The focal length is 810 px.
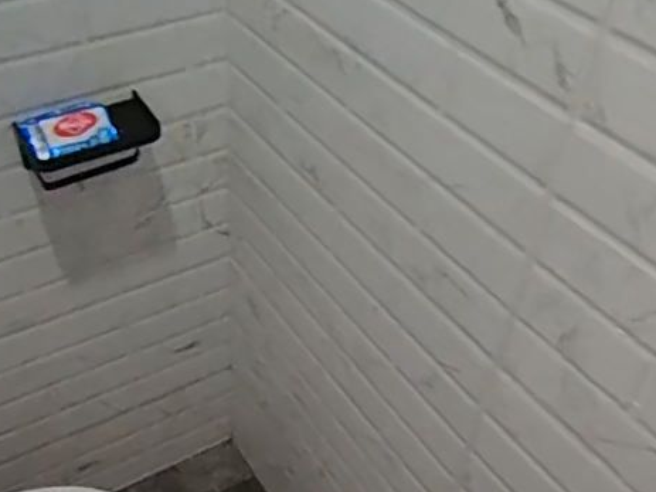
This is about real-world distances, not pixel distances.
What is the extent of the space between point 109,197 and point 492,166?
0.61 m

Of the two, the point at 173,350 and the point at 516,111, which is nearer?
the point at 516,111

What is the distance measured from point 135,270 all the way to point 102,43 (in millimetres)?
400

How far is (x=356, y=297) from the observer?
1125 millimetres

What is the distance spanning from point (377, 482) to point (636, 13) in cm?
92.9

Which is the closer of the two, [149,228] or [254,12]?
[254,12]

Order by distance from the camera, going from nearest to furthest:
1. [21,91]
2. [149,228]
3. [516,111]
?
[516,111], [21,91], [149,228]

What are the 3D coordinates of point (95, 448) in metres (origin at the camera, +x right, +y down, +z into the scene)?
(-0.441, 0.384, 1.496)

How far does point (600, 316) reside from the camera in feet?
2.40

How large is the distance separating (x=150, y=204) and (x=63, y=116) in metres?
0.24

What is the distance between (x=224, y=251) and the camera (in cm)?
141.6

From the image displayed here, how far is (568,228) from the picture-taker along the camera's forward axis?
28.47 inches

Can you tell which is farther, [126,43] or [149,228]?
[149,228]

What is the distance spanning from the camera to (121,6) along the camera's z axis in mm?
1044

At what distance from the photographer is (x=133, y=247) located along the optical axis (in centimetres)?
128.0

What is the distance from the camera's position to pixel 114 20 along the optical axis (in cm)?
105.2

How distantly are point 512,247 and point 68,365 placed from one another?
2.782ft

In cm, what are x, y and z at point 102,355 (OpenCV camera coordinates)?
(-39.2, 18.9, 138.1)

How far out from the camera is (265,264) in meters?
1.52

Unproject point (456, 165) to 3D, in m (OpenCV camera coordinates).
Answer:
(0.126, -0.079, 0.822)

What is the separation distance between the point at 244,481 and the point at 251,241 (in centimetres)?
60.2

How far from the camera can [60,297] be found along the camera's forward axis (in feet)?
4.05

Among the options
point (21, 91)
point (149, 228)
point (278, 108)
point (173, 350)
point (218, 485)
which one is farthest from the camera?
point (218, 485)
